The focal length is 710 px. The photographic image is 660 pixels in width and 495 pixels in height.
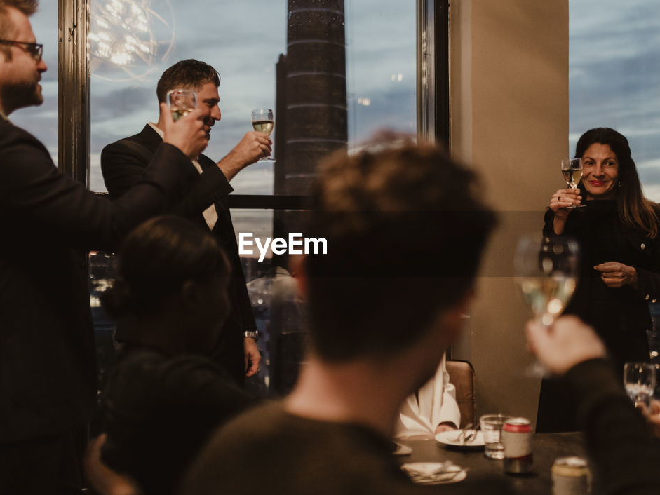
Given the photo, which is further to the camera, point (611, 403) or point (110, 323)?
point (110, 323)

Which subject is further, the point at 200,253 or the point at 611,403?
the point at 200,253

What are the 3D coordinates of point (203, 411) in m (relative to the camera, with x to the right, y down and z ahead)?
(-0.22, 0.28, 1.21)

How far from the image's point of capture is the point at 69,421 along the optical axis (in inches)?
56.5

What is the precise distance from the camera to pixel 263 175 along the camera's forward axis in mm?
3040

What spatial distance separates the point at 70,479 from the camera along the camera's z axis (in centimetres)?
159

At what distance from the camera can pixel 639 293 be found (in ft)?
8.54

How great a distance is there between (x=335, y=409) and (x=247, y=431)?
7cm

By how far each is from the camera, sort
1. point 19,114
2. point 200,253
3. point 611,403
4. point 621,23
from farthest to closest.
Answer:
point 621,23 → point 19,114 → point 200,253 → point 611,403

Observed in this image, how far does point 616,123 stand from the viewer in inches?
131

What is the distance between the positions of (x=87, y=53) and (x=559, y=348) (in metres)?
2.58

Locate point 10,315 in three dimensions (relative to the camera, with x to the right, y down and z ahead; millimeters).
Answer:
(-624, 134, 1401)

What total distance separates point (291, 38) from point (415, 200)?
2.63m

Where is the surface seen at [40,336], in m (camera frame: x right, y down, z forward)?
(-0.58, 0.18, 1.43)

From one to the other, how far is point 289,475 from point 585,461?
0.97m

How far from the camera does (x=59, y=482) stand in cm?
157

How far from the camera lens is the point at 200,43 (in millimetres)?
3004

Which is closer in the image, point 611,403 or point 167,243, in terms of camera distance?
point 611,403

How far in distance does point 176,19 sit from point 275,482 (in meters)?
2.76

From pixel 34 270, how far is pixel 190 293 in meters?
0.32

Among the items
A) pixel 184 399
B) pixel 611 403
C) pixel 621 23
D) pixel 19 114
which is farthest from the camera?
pixel 621 23

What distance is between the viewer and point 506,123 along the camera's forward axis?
302 cm

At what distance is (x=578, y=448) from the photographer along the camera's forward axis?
167cm
